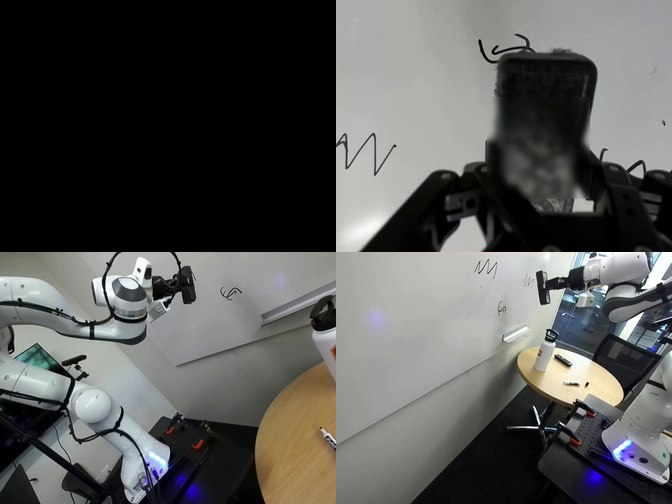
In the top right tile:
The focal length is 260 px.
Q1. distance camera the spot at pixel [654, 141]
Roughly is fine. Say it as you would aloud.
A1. Three hundred thirty-one millimetres

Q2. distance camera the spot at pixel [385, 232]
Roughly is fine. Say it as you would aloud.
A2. Eighty-two millimetres

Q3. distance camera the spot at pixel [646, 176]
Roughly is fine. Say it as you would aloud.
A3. One hundred twenty-five millimetres

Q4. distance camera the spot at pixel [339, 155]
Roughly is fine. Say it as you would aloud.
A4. Three hundred fifty-six millimetres

